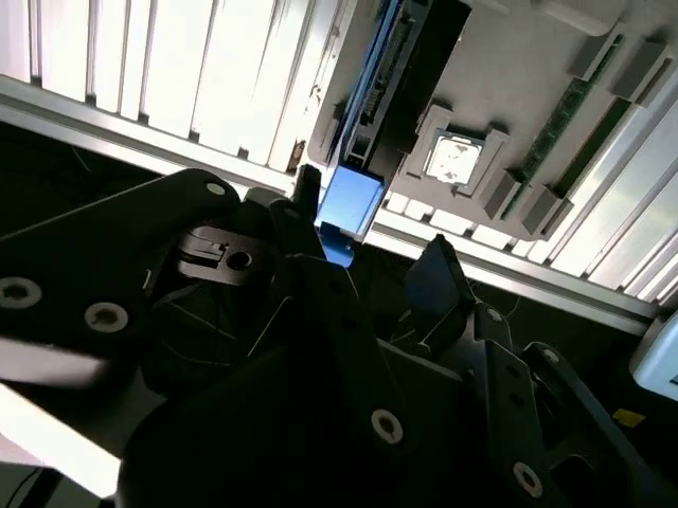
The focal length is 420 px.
What depth would a depth sensor at the camera report for point 215,39, in inches? Answer: approximately 11.4 in
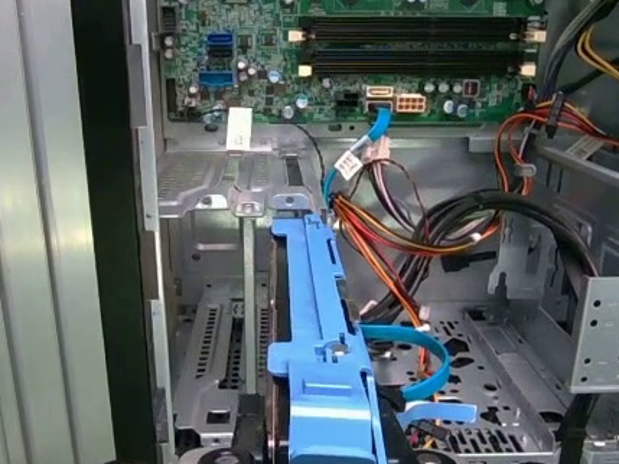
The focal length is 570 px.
What depth would a depth sensor at the camera report for point 618,291, in inches? Answer: approximately 10.7 in
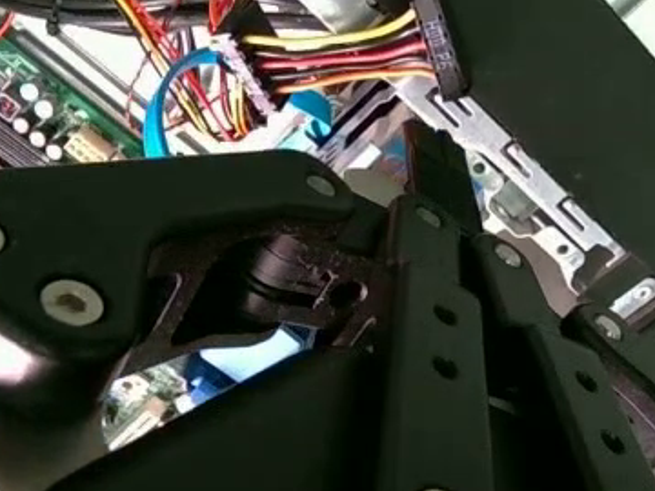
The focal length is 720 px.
What depth would a depth sensor at the camera report for point 153,162, in inches? Answer: approximately 4.0 in
